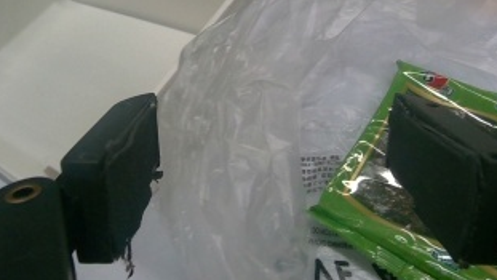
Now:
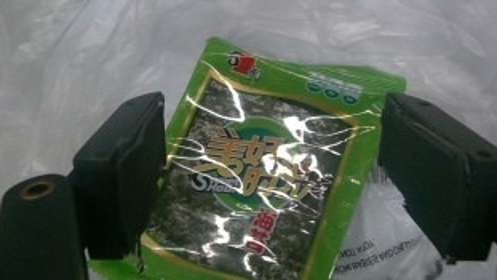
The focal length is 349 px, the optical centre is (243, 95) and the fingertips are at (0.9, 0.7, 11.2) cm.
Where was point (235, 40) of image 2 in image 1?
[420, 64]
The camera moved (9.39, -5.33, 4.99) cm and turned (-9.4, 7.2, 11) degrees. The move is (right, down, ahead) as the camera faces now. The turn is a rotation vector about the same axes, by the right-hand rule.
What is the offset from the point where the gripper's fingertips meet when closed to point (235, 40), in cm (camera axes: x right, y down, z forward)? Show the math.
In image 1: (420, 64)
Lens distortion: small
Corrected for the turn = (420, 64) rotated by (9.4, -7.2, -11) degrees = (359, -21)
Disparity in x = 359 - 235 = 124 px
Pixels from centre = 359 - 243 = 116 px
Depth = (focal length · move right - pixels from centre · move ahead) / disparity = (349 · 9.39 - 116 · 4.99) / 124 = (3277.11 - 578.84) / 124 = 2698.27 / 124 = 21.8 cm
Right of the camera = (x - centre x) · depth / focal length = (235 - 243) · 21.8 / 349 = -0.5 cm
Down from the camera = (y - centre y) · depth / focal length = (40 - 95) · 21.8 / 349 = -3.4 cm
From the fingertips = (right, down, depth) - fingertips = (-0.5, -3.4, 21.8) - (0.9, 0.7, 11.2) = (-1.4, -4.1, 10.6) cm
Would the fingertips close on that exact spot? no
